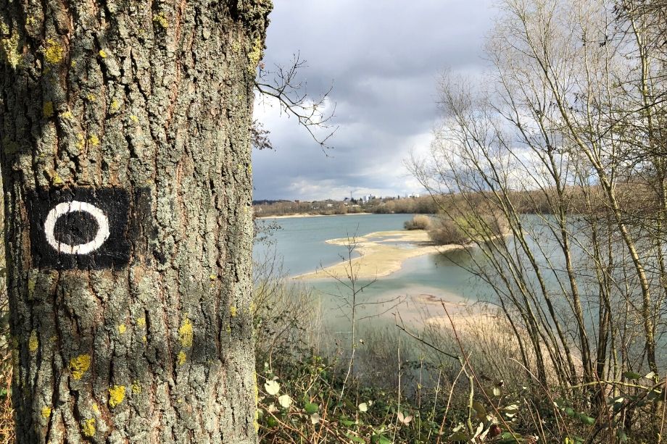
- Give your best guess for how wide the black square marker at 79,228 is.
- Around 120 millimeters
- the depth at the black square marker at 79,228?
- Around 562 millimeters
